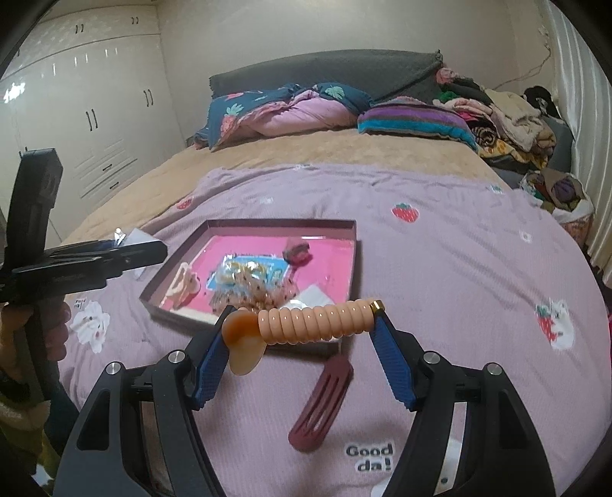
### Estimate the real-world distance between the maroon slotted hair clip at <323, 405> and the surface at <148, 164>.
Options: 5.550 m | 11.032 m | 2.792 m | 21.927 m
2.792 m

### Need the closer of the maroon slotted hair clip at <323, 405> and the surface at <148, 164> to the camera.
Options: the surface at <148, 164> | the maroon slotted hair clip at <323, 405>
the maroon slotted hair clip at <323, 405>

### Is the surface at <206, 301> more than 0.2 m from where the picture was taken?
Options: No | Yes
Yes

### Between the surface at <457, 251> and the surface at <361, 187>, what's the distance?
Options: 0.453 m | 0.288 m
0.288 m

